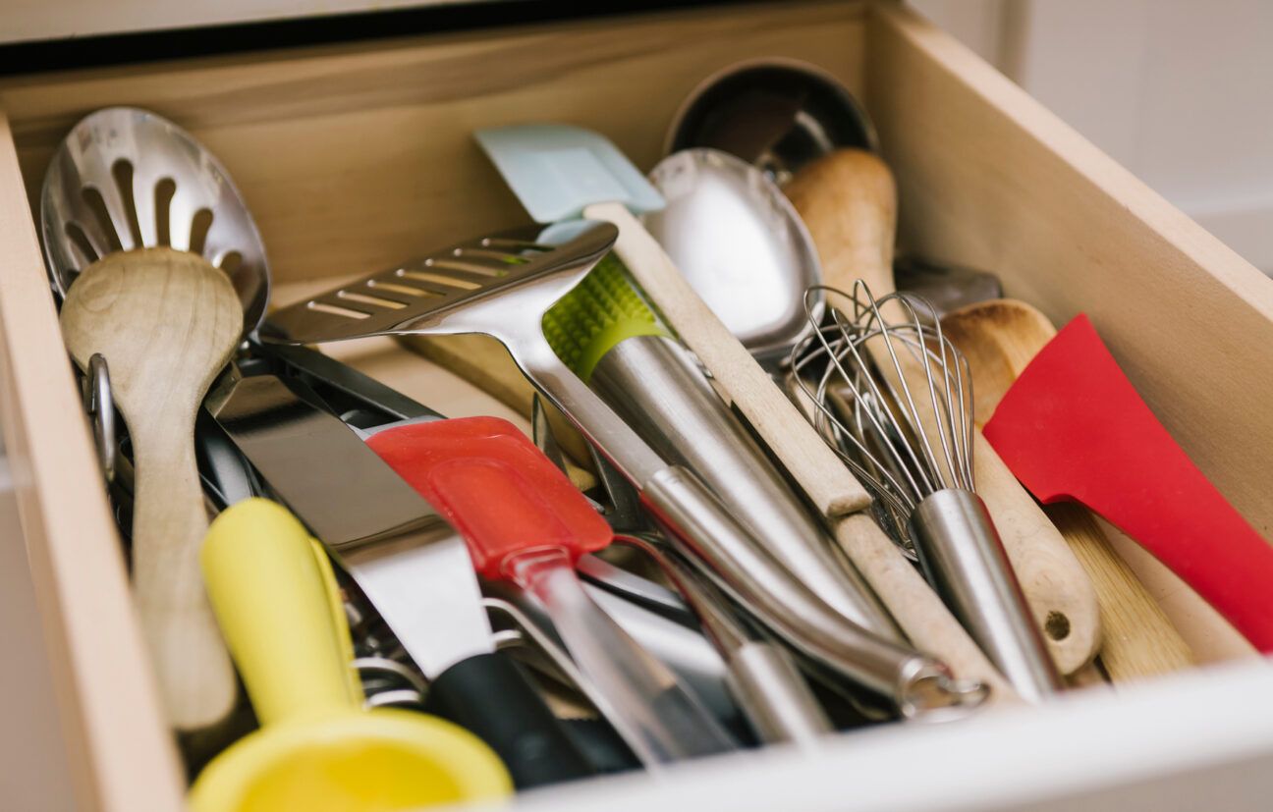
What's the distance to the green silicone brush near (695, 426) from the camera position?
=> The green silicone brush near (695, 426) sits 26.2 inches from the camera.
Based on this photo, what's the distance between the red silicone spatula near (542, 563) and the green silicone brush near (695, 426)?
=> The direct distance between the red silicone spatula near (542, 563) and the green silicone brush near (695, 426) works out to 3.8 inches.
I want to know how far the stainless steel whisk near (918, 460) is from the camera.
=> The stainless steel whisk near (918, 460) is at a depth of 27.9 inches.
